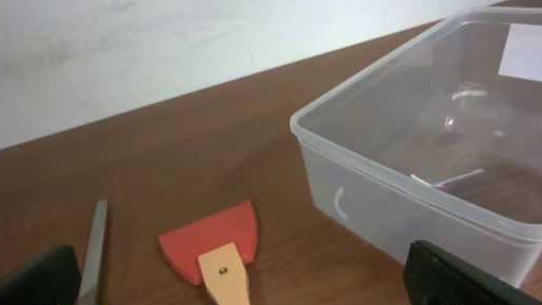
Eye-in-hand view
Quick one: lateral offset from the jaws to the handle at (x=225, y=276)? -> 0.015m left, roughly.
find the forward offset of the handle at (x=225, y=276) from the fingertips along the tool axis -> 0.130m or so.
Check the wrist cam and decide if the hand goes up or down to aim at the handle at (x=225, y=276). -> It's down.
